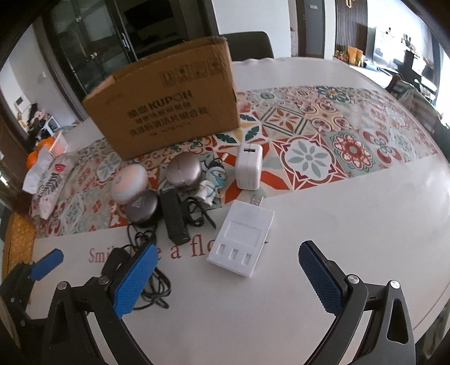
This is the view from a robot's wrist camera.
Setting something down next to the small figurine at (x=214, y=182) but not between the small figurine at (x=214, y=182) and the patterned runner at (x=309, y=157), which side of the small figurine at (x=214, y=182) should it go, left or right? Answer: left
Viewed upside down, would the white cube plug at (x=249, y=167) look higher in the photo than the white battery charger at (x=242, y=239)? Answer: no
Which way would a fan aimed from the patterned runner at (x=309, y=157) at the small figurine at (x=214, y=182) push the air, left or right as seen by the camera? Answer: left
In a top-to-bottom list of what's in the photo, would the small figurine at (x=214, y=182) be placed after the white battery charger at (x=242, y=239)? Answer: no
